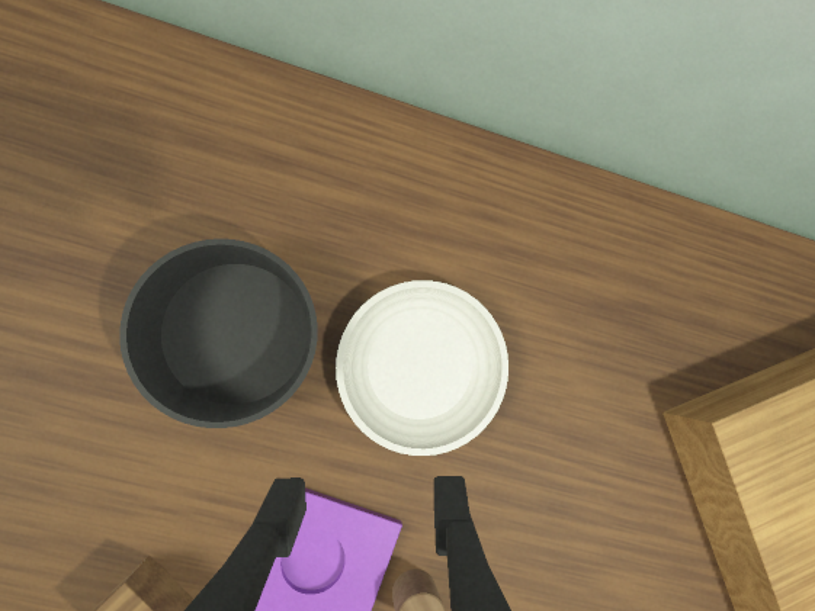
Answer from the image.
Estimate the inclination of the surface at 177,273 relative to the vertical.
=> 8 deg
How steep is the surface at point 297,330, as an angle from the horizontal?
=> 0 deg
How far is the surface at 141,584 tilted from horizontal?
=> 90 deg
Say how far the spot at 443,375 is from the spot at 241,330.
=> 134 mm
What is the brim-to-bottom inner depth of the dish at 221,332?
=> 40 mm
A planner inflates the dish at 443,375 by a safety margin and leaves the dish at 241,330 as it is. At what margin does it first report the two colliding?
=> 15 mm
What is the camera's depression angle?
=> 82 deg
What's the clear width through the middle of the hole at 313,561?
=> 40 mm
